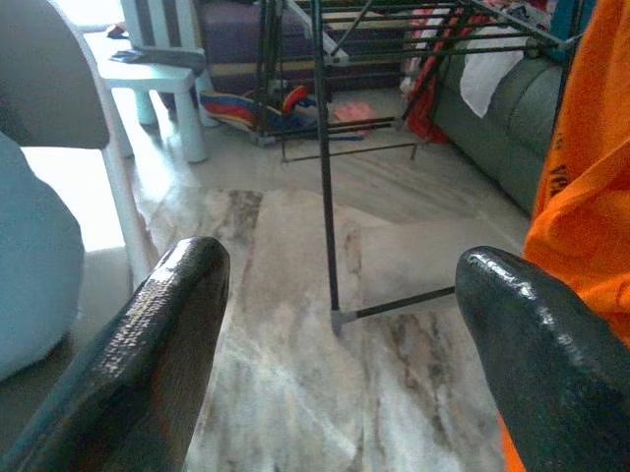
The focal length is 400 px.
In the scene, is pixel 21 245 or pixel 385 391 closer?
pixel 21 245

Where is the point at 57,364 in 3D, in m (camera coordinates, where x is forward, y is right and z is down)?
(0.386, -0.254, 0.127)

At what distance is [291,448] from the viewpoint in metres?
0.688

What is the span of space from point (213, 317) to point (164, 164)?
1.276 metres

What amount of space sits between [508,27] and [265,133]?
0.731 meters

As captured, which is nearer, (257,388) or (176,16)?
(257,388)

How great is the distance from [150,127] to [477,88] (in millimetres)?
1082

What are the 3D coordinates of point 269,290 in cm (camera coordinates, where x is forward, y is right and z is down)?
(92.7, -11.4, 13.0)

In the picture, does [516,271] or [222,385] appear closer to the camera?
[516,271]

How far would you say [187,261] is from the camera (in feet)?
0.270

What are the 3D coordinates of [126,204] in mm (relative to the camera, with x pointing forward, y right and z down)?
(404, -195, -31)

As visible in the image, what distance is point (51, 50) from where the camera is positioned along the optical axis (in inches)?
13.80

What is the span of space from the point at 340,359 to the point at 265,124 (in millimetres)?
781

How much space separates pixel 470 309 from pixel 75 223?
39.2 cm

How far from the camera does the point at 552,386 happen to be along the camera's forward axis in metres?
0.062

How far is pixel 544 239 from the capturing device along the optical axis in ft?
1.038

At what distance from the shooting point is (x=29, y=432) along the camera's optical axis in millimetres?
53

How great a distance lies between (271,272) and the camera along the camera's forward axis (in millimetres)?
965

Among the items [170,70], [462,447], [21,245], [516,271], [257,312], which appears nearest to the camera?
[516,271]

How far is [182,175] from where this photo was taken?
1221mm

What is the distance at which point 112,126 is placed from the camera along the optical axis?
15.06 inches

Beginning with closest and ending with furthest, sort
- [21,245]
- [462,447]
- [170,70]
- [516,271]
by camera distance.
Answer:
[516,271]
[21,245]
[462,447]
[170,70]
